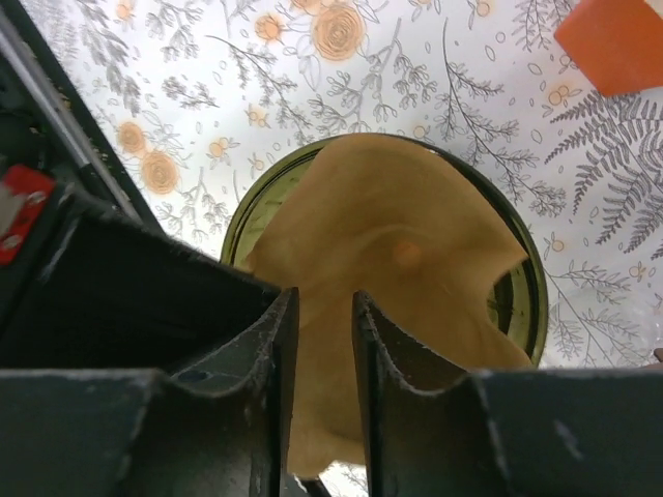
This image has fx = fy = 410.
For the next grasp on the orange box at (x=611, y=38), shift left or shift right? Tell me briefly. Right.
How far is it, along the gripper's heading, from the fingertips to the orange box? Tell me briefly. 129 millimeters.
How far must I push the gripper forward so the fingertips line up with the brown paper coffee filter? Tell me briefly. Looks like 17 millimeters.
